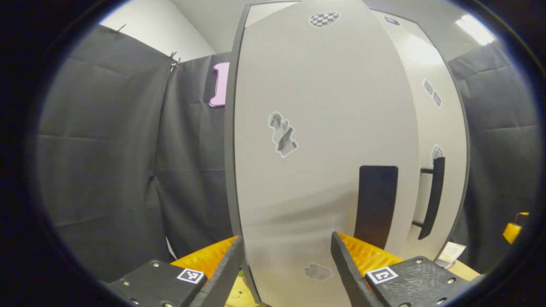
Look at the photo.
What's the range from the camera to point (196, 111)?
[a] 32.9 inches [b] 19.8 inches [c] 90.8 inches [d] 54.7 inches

[a] 32.9 inches

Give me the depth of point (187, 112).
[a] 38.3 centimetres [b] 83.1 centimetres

[b] 83.1 centimetres

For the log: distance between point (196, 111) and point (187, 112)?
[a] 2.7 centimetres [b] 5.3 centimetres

[b] 5.3 centimetres

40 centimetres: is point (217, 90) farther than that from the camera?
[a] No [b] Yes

[b] Yes

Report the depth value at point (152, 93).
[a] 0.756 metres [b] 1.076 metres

[a] 0.756 metres

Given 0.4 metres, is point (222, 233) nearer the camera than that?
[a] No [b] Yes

[a] No

